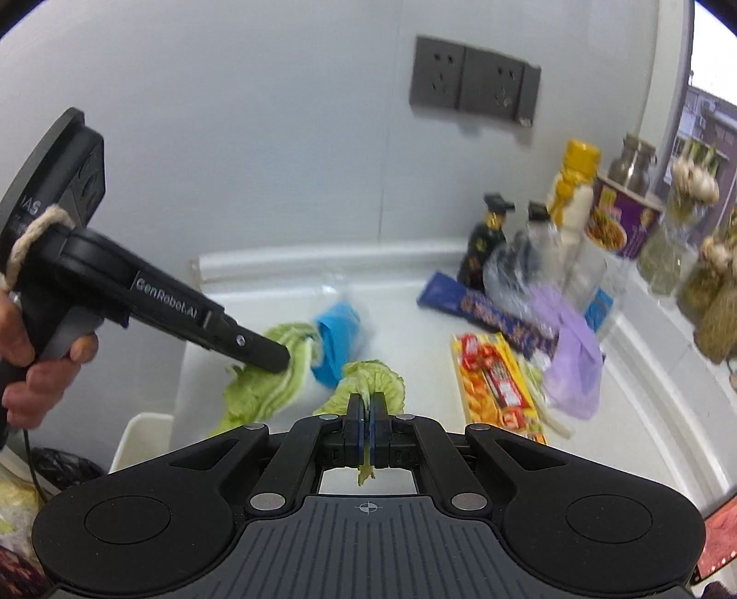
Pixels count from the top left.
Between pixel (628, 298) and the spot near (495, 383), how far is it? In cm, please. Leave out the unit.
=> 24.0
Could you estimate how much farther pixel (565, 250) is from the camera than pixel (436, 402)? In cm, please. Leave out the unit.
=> 6.9
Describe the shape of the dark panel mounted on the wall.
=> The dark wall panel is rectangular.
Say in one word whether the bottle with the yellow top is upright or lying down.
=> Upright
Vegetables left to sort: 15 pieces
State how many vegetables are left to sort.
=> There are 15 pieces left to sort.
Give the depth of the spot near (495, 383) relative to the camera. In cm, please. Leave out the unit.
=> 33.8
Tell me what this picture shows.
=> A black gripper is positioned over a white counter with leafy greens, food packets, plastic bags and bottles, while a hand holds a black device at the left.
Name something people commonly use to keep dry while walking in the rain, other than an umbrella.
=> A raincoat
